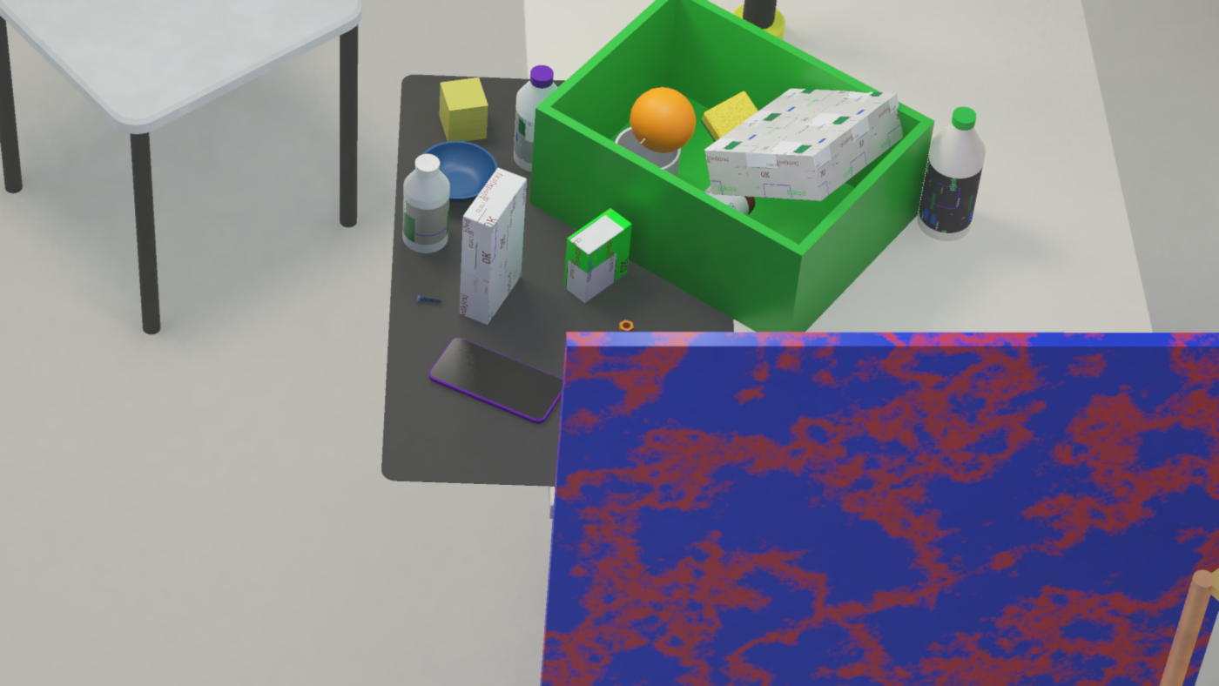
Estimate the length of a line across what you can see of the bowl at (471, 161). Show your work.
True size ≈ 6.4 cm
Edge pixels: (445, 177), (488, 152)
Size in pixels = sqrt((488 - 445)^2 + (177 - 152)^2) = 50 px
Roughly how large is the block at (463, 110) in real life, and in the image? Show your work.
True size ≈ 7.8 cm
Edge pixels: (459, 80), (467, 140)
Size in pixels = sqrt((467 - 459)^2 + (140 - 80)^2) = 61 px
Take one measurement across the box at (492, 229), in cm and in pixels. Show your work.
True size ≈ 19.8 cm
Edge pixels: (487, 324), (496, 170)
Size in pixels = sqrt((496 - 487)^2 + (324 - 170)^2) = 154 px
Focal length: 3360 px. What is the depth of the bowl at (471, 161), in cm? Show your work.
Distance from the camera = focal length * true size / size in pixels = 3360 * 6.4 / 50 = 430.1 cm
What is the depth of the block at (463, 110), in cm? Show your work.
Distance from the camera = focal length * true size / size in pixels = 3360 * 7.8 / 61 = 429.6 cm
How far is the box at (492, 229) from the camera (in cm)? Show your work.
Distance from the camera = focal length * true size / size in pixels = 3360 * 19.8 / 154 = 432.0 cm
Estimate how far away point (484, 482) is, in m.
3.99
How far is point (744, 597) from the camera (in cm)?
387.5
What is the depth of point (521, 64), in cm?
562.2
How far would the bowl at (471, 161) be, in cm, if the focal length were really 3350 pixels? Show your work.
Distance from the camera = focal length * true size / size in pixels = 3350 * 6.4 / 50 = 428.8 cm
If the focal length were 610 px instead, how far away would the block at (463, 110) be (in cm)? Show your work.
Distance from the camera = focal length * true size / size in pixels = 610 * 7.8 / 61 = 78.0 cm
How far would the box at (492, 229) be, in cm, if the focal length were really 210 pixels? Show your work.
Distance from the camera = focal length * true size / size in pixels = 210 * 19.8 / 154 = 27.0 cm
